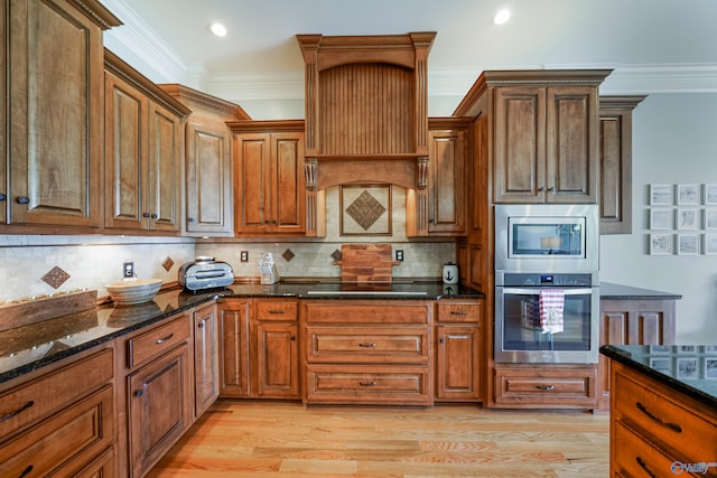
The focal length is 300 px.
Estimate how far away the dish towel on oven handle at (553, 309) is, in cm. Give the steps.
Opposite edges: (551, 289), (551, 334)
True size ≈ 33.1 cm
Size in pixels = 334 - 289 = 45 px
Distance = focal length * true size / size in pixels = 300 * 33.1 / 45 = 220.7 cm
